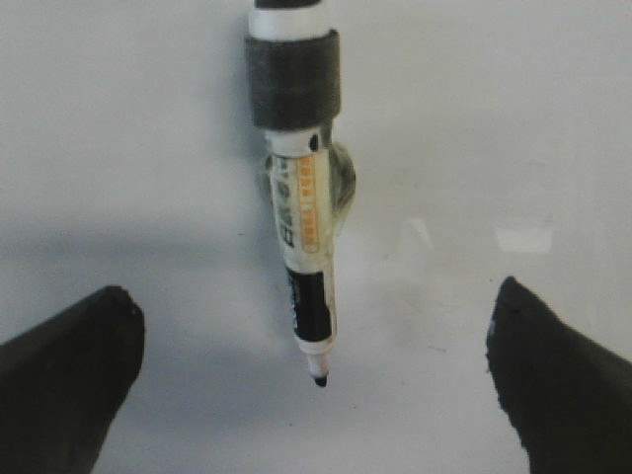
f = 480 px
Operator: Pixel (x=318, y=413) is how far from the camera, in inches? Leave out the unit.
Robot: 9.1
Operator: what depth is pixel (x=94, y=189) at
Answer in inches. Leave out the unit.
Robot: 6.6
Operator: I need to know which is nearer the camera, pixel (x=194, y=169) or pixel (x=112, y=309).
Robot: pixel (x=112, y=309)
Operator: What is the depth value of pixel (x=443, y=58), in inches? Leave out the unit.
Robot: 5.4
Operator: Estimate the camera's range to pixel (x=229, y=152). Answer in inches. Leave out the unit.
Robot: 6.2
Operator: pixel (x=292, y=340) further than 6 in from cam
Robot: yep
